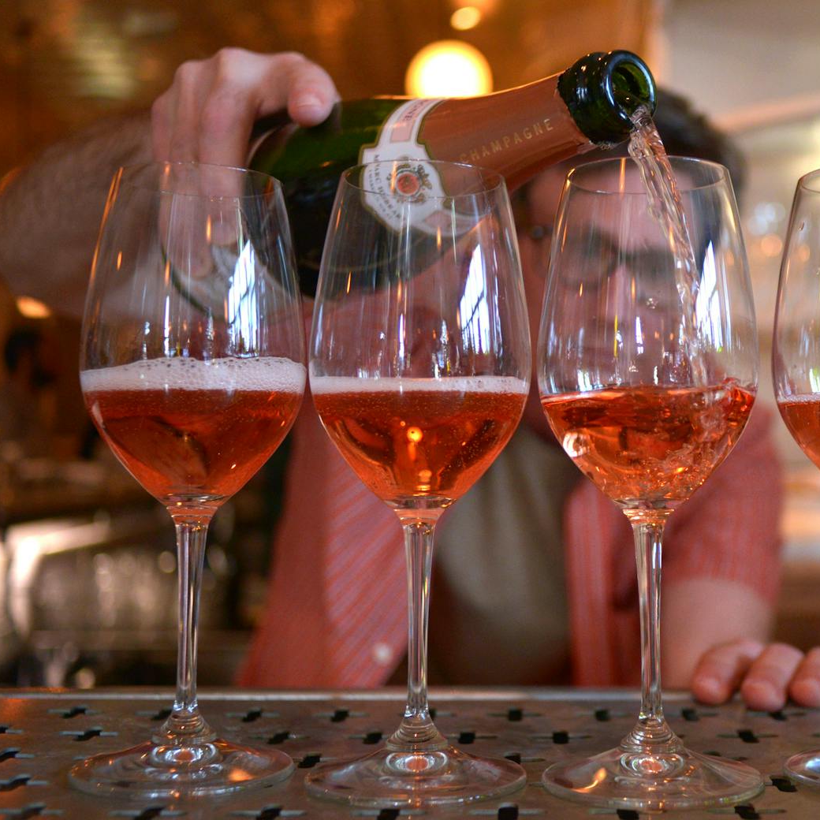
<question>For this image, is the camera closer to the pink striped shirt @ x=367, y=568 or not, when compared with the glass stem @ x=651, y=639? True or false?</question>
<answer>False.</answer>
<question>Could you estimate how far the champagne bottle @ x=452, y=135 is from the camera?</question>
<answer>Its depth is about 75.1cm.</answer>
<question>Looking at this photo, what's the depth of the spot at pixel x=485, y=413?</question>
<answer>About 59.9cm.</answer>
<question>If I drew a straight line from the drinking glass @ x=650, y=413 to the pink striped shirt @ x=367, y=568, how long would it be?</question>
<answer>approx 53.2cm</answer>
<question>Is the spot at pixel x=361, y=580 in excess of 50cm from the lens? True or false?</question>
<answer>True.</answer>
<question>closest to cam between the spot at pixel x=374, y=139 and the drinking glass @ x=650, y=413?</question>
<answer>Looks like the drinking glass @ x=650, y=413.</answer>
